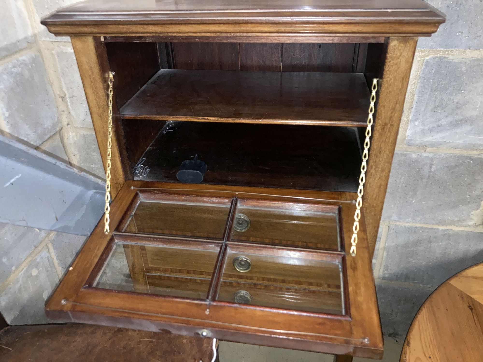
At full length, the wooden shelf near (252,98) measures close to 48.8 centimetres.
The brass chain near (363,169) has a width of 1.1 centimetres.
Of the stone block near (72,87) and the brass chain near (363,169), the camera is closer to the brass chain.
